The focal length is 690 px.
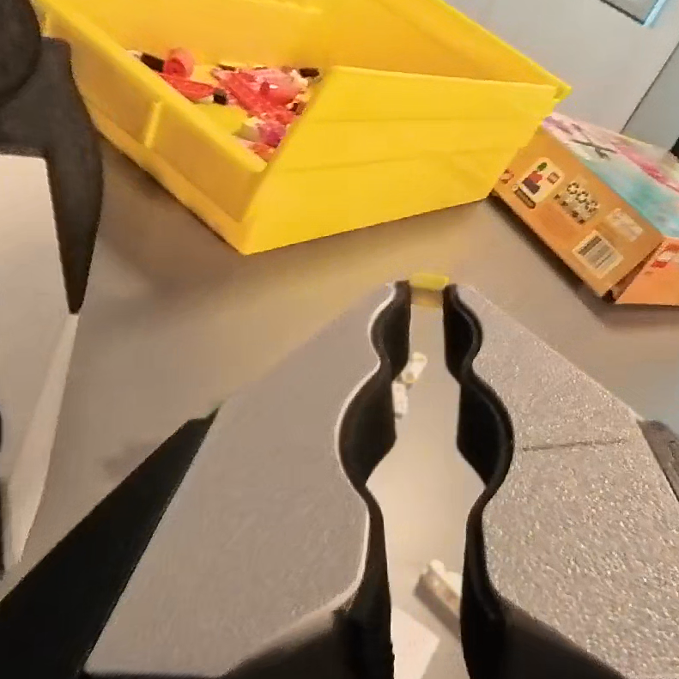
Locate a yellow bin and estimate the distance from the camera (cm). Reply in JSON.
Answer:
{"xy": [391, 143], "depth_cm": 35.1}

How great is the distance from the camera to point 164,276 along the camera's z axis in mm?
304

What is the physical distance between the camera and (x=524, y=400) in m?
0.10

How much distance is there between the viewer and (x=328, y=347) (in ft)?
0.37

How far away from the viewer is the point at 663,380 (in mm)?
418

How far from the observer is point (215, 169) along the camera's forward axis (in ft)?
1.02

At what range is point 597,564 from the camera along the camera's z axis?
0.07m

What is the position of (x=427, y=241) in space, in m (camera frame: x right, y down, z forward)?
(0.060, -0.060, 0.434)

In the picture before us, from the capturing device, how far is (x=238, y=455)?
0.09 metres

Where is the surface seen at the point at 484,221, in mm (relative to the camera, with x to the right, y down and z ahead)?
(111, -85, 500)

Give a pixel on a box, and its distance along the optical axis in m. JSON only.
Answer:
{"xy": [640, 223], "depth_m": 0.449}

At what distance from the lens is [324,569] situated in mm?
75
